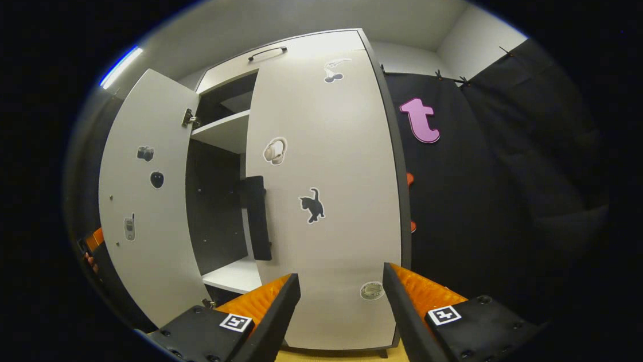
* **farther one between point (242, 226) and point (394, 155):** Point (242, 226)
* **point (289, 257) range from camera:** 11.3 inches
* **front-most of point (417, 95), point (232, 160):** Point (232, 160)
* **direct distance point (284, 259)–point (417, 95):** 39.5 inches
